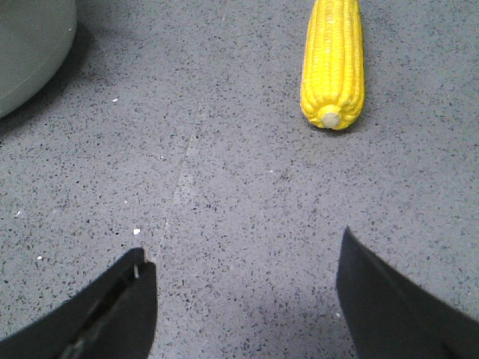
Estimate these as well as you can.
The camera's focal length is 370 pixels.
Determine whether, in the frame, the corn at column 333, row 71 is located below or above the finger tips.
Above.

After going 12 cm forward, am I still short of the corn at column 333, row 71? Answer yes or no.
Yes.

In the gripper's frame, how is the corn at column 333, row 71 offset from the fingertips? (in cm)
6.9 to the right, 4.3 up, 19.3 forward

